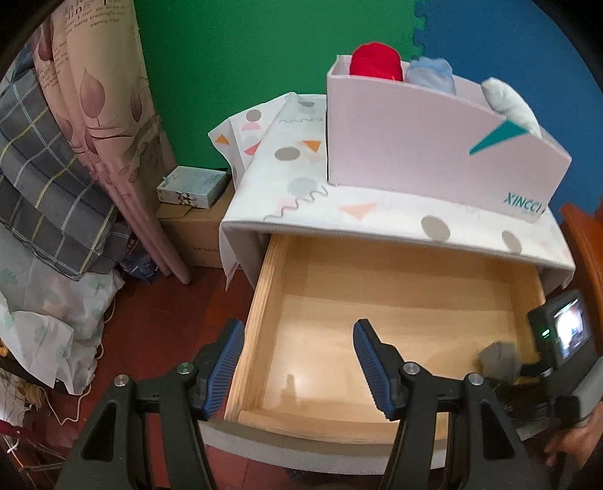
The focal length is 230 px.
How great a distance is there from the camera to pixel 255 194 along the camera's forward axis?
0.757 ft

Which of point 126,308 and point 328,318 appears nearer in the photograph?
point 328,318

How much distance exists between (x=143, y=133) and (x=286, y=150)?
1.281 feet

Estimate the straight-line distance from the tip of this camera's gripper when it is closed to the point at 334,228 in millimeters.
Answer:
96

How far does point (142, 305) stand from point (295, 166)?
0.743 m

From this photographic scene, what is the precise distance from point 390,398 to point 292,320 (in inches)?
9.52

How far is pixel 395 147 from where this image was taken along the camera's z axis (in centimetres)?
17.9

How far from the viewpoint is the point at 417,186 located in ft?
0.677

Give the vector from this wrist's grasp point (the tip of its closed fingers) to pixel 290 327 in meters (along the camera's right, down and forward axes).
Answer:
(-0.011, 0.054, 0.163)

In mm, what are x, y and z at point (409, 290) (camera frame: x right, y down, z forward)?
(160, 45, 305)

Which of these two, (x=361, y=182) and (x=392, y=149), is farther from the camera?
(x=361, y=182)

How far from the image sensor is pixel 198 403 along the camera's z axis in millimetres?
60

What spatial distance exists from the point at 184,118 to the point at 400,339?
0.687 m

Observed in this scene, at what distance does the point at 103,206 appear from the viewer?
1.491ft

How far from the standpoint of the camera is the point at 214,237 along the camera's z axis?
587mm

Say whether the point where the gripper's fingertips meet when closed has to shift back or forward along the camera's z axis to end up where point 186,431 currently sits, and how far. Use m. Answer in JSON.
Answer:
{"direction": "back", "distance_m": 0.085}

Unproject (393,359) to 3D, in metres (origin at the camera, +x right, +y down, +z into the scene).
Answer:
(0.037, 0.039, 0.079)

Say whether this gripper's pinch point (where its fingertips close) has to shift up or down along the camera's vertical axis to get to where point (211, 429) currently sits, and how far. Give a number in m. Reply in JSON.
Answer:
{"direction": "down", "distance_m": 0.097}

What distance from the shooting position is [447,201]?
20.7cm

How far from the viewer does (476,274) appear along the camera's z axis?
0.995 ft

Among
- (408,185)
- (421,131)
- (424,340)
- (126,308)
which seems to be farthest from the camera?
(126,308)

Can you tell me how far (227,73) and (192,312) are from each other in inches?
26.32

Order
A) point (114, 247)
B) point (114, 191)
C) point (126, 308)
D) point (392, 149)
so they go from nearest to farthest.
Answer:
1. point (392, 149)
2. point (114, 191)
3. point (114, 247)
4. point (126, 308)

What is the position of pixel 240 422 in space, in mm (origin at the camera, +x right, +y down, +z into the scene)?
(-53, 148, 167)

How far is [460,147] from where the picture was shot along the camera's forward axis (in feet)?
0.506

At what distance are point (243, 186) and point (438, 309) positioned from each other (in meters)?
0.306
